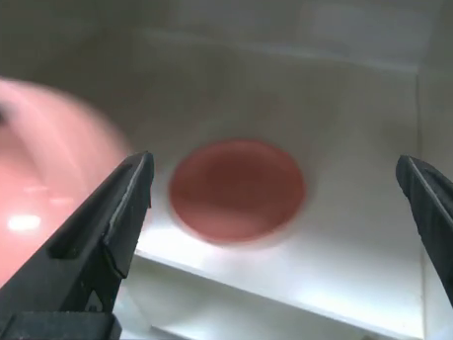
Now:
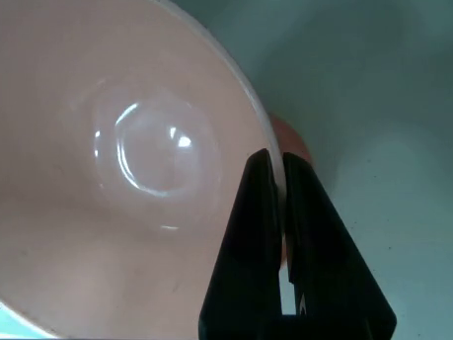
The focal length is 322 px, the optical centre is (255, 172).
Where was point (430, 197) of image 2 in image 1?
[364, 206]
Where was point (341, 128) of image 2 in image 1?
[320, 167]
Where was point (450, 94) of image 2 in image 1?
[382, 158]
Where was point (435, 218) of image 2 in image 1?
[364, 216]
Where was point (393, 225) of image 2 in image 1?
[342, 217]
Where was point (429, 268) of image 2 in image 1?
[358, 237]
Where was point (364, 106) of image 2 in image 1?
[334, 157]
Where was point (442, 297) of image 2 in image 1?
[362, 249]
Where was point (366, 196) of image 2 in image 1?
[330, 202]
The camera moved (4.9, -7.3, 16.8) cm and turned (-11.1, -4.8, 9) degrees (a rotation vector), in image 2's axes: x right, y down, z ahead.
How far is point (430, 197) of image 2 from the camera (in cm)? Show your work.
Match in image 1: (364, 206)
Lens distortion: small
With the camera's turn undone = (364, 206) rotated by (11.1, 4.8, -9) degrees = (395, 123)
Parallax in y = 123 - 197 = -74 px
Pixels from centre = 123 - 172 = -49 px
Depth = (focal length · move down - pixels from centre · move ahead) / parallax = (322 · (-7.3) - (-49) · 16.8) / (-74) = (-2350.6 - (-823.2)) / (-74) = -1527.4 / (-74) = 20.6 cm
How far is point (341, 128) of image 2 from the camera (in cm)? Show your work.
Match in image 1: (320, 167)
Lens distortion: small
With the camera's turn undone = (320, 167) rotated by (11.1, 4.8, -9) degrees = (344, 90)
Parallax in y = 90 - 128 = -38 px
Pixels from centre = 90 - 172 = -82 px
Depth = (focal length · move down - pixels from centre · move ahead) / parallax = (322 · (-7.3) - (-82) · 16.8) / (-38) = (-2350.6 - (-1377.6)) / (-38) = -973 / (-38) = 25.6 cm
